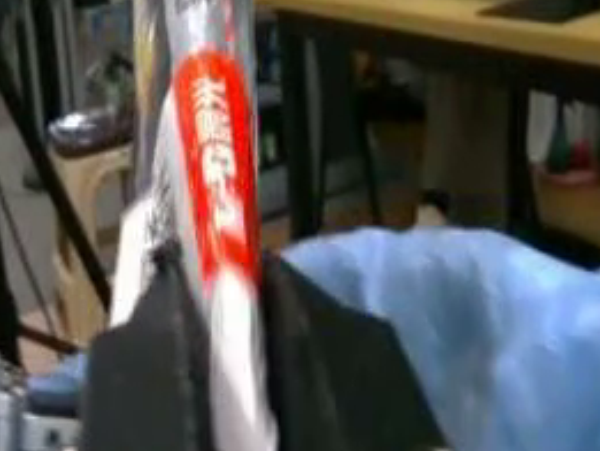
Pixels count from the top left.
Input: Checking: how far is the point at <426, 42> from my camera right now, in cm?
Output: Close to 141.5 cm.
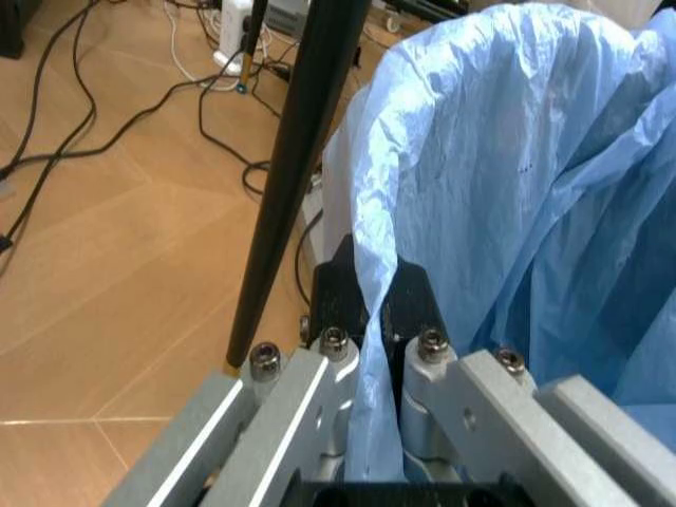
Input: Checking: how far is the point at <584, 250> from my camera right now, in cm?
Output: Close to 17.7 cm.
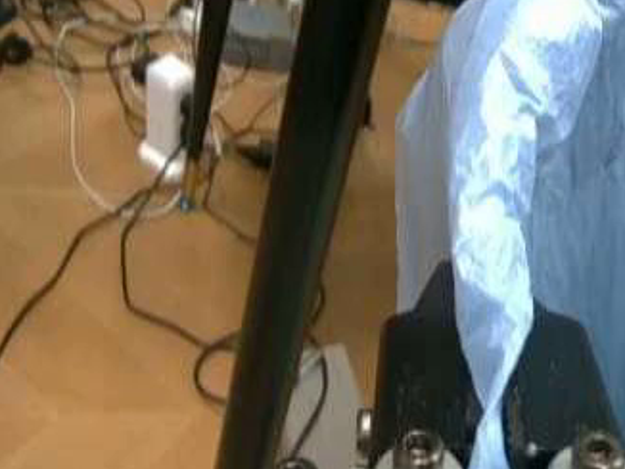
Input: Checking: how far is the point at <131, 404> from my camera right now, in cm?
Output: Close to 99.0 cm.
